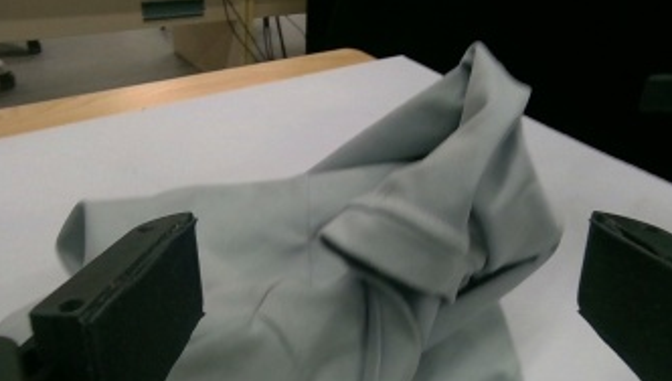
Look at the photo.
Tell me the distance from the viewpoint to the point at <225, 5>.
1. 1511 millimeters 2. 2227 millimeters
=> 1
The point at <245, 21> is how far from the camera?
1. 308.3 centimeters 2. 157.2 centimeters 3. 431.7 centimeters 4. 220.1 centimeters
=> 2
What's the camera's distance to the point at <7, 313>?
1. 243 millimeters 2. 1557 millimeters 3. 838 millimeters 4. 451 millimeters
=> 1
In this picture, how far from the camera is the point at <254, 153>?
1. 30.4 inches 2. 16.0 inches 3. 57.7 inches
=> 2
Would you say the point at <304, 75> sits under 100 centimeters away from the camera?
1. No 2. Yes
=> 2
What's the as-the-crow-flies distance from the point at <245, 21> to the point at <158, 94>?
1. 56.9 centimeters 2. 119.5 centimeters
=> 2
